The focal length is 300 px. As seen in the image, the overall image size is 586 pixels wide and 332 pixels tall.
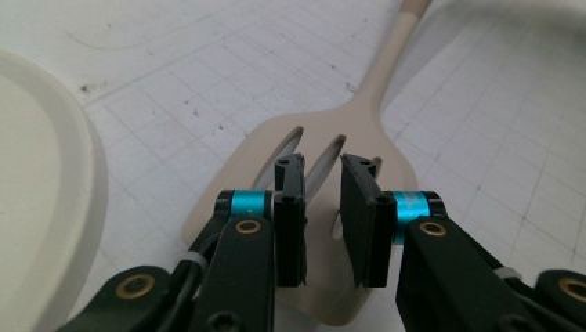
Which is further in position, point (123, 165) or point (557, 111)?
point (557, 111)

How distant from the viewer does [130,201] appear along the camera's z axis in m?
0.125

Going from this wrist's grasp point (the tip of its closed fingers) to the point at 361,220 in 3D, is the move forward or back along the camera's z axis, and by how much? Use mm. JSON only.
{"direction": "back", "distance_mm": 30}

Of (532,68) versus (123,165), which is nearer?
(123,165)

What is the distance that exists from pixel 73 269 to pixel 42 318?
0.051 feet

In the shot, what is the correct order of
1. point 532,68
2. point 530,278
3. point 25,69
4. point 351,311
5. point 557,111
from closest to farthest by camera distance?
point 351,311
point 530,278
point 25,69
point 557,111
point 532,68

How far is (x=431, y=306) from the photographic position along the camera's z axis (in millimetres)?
61

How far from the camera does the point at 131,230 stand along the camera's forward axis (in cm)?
11.9

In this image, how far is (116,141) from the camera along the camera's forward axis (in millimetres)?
141

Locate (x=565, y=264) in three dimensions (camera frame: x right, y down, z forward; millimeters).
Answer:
(123, 45, 135)

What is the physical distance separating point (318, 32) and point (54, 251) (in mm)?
195

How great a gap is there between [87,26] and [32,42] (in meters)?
0.030

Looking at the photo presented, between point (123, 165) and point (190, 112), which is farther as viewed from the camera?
point (190, 112)

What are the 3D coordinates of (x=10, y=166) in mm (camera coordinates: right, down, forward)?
(-110, 0, 116)

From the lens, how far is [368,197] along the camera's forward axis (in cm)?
7.8

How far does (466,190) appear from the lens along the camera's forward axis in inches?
5.94

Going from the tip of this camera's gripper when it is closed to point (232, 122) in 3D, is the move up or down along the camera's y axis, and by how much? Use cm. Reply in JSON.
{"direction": "up", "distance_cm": 3.0}

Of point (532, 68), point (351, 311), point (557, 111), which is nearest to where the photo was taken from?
point (351, 311)

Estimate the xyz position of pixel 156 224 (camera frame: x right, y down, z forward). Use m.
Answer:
(-0.055, 0.024, 0.121)

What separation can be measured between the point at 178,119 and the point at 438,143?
0.141 metres

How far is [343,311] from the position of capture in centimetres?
9.3

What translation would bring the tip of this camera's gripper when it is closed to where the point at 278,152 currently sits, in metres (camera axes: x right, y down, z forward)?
(-0.017, -0.014, 0.029)

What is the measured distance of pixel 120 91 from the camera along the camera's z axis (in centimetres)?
15.8

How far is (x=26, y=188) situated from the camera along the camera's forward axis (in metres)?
0.112

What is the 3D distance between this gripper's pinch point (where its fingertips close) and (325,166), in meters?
0.029

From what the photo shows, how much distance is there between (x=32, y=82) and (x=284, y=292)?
0.500ft

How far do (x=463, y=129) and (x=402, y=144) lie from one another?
0.145 feet
